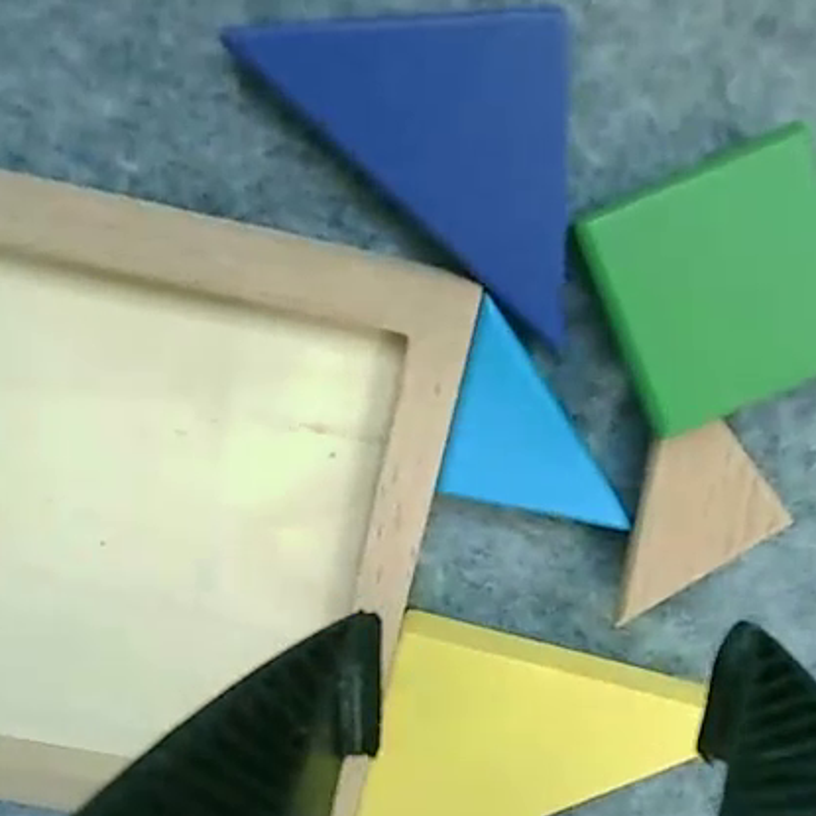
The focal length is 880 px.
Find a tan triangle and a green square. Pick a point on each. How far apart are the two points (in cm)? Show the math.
Tan triangle: at (697, 516), depth ≈ 14.4 cm
Green square: at (724, 276), depth ≈ 12.8 cm
Difference in the image plane ≈ 3.5 cm
Depth difference = 14.4 − 12.8 = 1.6 cm
Distance = √(difference in the image plane² + depth difference²) = √(3.5² + 1.6²) = 3.8 cm
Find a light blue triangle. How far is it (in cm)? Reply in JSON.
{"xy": [508, 439], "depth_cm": 14.2}
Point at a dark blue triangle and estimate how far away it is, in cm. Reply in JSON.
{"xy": [443, 136], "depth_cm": 12.3}
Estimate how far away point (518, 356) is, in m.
0.137
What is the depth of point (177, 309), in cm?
13.9
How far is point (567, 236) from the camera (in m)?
0.136
